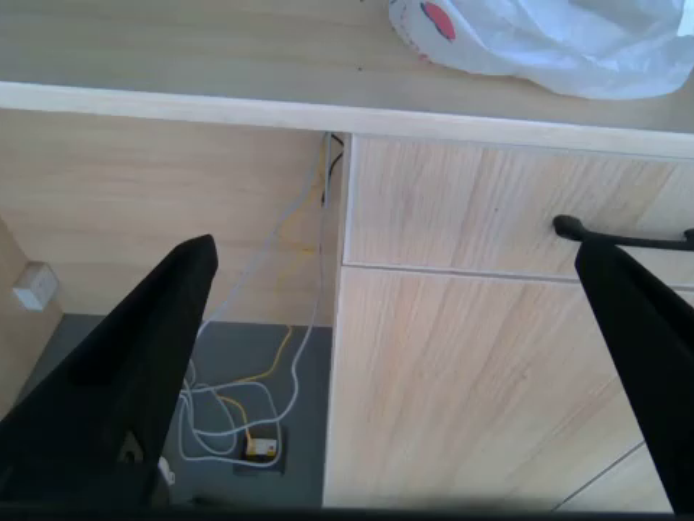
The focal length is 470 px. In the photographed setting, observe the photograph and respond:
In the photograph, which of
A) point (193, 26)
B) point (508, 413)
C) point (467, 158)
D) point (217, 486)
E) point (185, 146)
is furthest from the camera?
point (217, 486)

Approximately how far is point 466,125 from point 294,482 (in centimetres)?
100.1

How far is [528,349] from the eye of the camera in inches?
19.86

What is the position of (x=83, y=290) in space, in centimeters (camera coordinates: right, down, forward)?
(-68.4, 7.8, 123.9)

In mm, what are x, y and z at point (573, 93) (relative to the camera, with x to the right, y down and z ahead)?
(158, -116, 320)

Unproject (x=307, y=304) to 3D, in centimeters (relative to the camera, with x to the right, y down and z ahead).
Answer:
(-10.4, 12.0, 126.8)

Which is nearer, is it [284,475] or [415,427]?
[415,427]

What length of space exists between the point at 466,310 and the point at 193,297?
38.9 cm

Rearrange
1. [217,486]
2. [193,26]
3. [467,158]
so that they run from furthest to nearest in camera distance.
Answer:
1. [217,486]
2. [193,26]
3. [467,158]

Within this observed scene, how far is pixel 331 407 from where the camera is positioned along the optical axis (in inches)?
25.20

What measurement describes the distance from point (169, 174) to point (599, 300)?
96.4 cm

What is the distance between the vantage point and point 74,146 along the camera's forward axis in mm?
920

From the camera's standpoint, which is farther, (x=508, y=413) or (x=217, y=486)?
(x=217, y=486)

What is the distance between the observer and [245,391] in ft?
3.923

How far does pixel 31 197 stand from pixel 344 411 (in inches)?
32.77

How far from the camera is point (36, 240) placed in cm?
110.8

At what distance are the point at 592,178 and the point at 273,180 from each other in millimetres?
716

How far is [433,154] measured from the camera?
1.141 feet

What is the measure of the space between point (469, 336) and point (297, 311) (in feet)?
2.755

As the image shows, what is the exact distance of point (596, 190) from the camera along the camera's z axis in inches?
13.82

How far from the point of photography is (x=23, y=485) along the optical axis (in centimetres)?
6.4

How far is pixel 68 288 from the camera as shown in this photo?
4.049 feet

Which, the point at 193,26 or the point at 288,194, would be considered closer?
the point at 193,26
